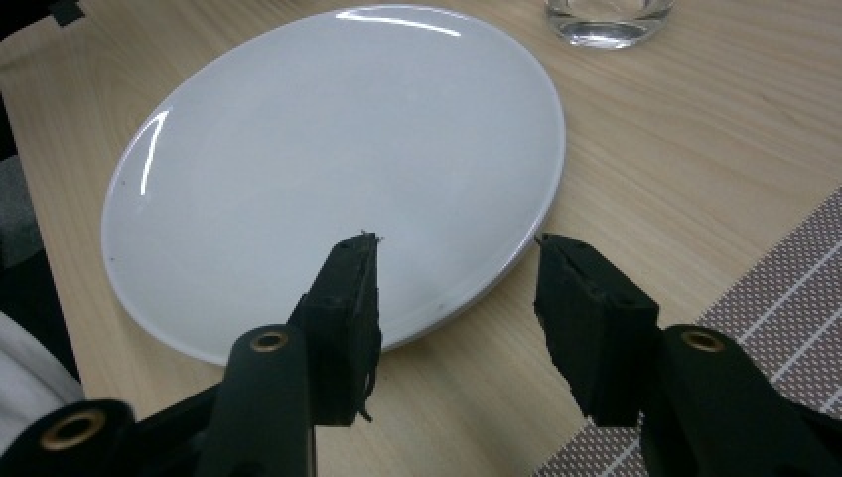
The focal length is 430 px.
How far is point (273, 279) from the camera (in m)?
0.176
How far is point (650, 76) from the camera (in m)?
0.209
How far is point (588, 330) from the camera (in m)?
0.075
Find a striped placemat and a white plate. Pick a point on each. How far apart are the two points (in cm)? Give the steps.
Striped placemat: at (775, 313), depth: about 14.2 cm
White plate: at (372, 122), depth: about 21.7 cm
Difference across the image: about 16.4 cm
Depth difference = 21.7 - 14.2 = 7.5 cm
Distance = sqrt(difference across the image^2 + depth difference^2) = sqrt(16.4^2 + 7.5^2) = 18.0 cm
